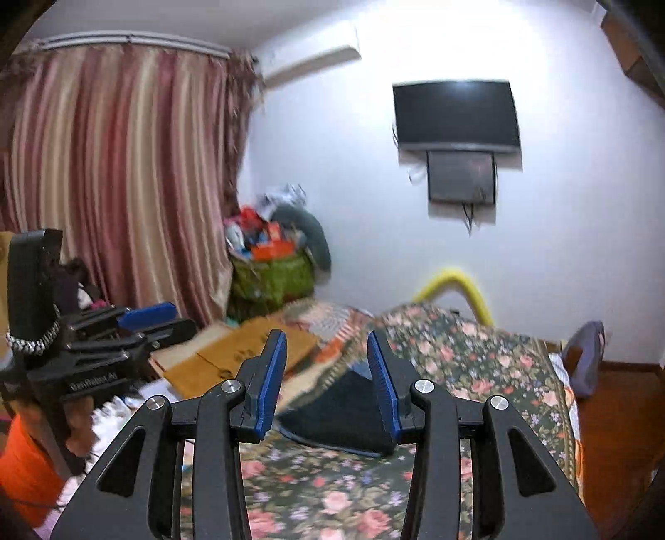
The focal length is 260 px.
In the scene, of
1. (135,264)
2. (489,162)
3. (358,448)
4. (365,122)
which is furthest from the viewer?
(365,122)

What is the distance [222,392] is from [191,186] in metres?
1.830

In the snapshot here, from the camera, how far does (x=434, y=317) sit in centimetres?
80.8

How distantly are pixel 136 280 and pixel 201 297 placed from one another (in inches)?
18.68

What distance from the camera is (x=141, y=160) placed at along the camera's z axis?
1180mm

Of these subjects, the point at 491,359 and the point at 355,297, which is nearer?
the point at 491,359

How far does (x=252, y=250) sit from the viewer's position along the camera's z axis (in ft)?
5.375

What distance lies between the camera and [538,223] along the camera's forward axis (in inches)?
41.41

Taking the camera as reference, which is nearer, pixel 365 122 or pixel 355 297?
pixel 365 122

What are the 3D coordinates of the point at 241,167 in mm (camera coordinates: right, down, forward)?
(-722, -953, 2010)

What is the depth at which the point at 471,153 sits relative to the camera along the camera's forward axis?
1114 mm

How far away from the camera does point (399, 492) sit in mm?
292

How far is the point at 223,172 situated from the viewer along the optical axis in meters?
1.834

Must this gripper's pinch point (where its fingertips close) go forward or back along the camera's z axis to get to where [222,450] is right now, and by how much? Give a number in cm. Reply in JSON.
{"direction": "back", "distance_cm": 7.8}

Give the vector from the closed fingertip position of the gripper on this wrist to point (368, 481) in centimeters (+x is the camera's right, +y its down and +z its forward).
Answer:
(7.1, 29.9, 18.9)

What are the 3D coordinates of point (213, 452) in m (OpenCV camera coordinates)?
(-0.028, 0.045, 0.049)

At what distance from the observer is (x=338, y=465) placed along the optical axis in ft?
1.172

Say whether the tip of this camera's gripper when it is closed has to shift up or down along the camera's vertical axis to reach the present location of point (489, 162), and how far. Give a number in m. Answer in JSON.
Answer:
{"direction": "up", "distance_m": 0.653}

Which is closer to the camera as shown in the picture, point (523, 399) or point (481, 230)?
point (523, 399)

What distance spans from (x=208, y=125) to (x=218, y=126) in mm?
106

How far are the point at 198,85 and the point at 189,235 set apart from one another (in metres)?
1.222

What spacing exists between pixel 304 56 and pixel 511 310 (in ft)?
7.364

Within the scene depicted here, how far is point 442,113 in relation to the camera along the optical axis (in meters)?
1.121

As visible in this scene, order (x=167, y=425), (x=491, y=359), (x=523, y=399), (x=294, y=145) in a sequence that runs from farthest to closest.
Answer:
1. (x=294, y=145)
2. (x=491, y=359)
3. (x=523, y=399)
4. (x=167, y=425)

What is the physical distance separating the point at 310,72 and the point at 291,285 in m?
1.644

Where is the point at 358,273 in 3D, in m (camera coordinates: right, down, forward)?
(0.235, -0.026, 1.799)

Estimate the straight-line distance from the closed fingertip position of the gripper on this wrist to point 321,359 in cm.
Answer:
87.0
